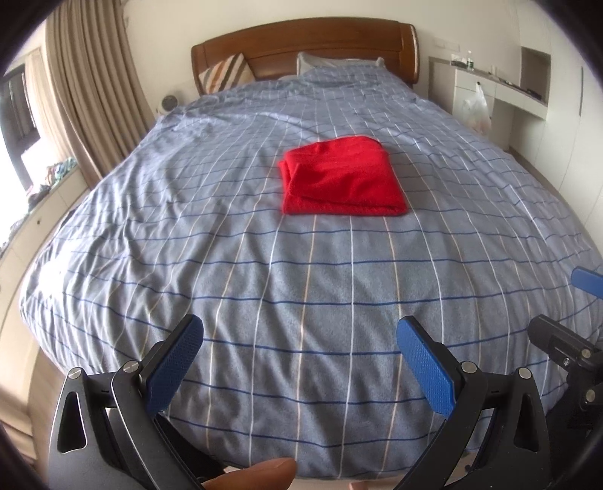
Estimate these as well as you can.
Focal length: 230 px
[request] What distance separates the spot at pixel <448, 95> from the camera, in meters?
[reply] Around 1.158 meters.
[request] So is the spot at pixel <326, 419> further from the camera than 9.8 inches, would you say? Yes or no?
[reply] No.
